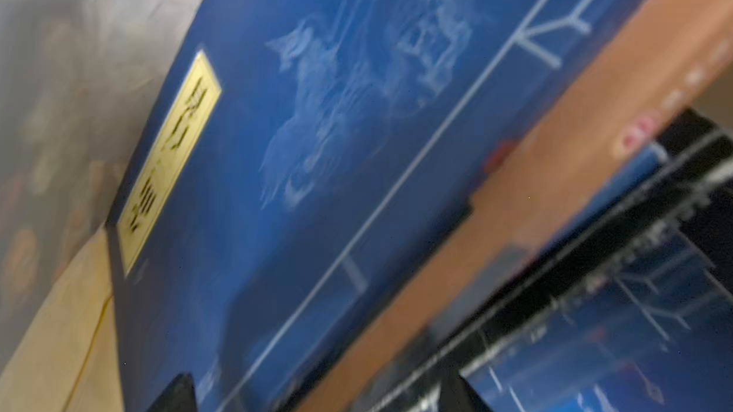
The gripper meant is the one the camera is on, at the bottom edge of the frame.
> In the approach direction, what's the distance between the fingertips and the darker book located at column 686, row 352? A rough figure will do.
Looks like 18mm.
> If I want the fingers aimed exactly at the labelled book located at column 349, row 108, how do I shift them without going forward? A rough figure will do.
That's 6mm right and 60mm up.
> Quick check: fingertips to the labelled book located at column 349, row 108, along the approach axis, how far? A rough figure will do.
27mm from the fingertips.
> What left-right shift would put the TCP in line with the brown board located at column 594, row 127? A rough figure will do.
For the brown board located at column 594, row 127: 41mm right.
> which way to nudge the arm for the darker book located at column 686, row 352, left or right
Right, judging by the image.
